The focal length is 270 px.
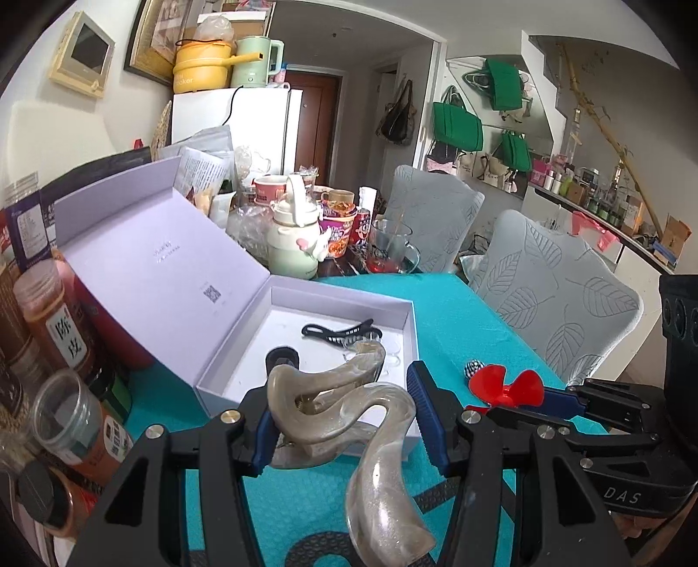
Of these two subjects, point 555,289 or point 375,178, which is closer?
point 555,289

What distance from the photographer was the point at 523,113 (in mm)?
1748

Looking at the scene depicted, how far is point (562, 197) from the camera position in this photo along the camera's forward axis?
1.153m

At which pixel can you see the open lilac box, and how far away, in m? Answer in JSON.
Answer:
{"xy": [410, 323], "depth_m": 0.368}

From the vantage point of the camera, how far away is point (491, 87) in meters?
1.476

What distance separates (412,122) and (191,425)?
7.611 ft

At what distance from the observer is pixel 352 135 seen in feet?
9.984

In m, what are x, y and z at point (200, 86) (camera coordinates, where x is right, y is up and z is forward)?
(-0.529, 0.753, 0.633)

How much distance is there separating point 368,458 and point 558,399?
0.126m

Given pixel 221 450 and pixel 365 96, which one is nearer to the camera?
pixel 221 450

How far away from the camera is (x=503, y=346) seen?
402 mm

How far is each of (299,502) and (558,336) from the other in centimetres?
58.1

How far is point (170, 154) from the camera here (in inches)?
18.29

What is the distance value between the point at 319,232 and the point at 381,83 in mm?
3059

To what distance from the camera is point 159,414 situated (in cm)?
23.1

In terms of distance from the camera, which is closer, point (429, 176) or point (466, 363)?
point (466, 363)

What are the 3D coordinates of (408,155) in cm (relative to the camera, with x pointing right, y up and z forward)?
(48.7, 112.3, 190.4)

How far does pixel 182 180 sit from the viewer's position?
0.475m
